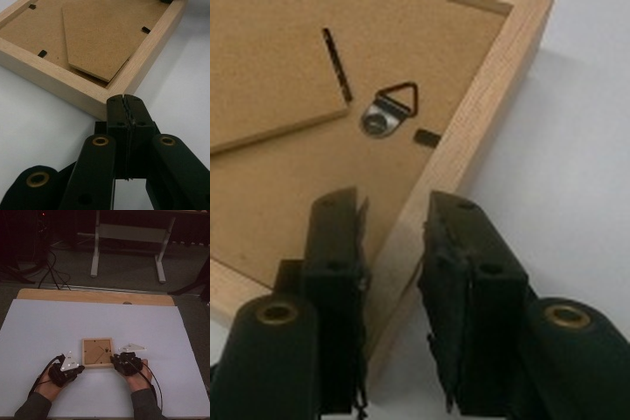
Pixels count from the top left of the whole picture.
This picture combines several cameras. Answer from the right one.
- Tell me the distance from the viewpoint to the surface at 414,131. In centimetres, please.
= 12.0
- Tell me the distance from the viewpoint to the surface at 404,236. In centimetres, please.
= 9.9
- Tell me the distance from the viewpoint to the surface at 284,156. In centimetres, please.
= 11.5
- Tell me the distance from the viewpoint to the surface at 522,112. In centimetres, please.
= 16.9
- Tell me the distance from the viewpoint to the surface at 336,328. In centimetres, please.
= 7.5
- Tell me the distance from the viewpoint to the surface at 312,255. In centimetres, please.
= 7.7
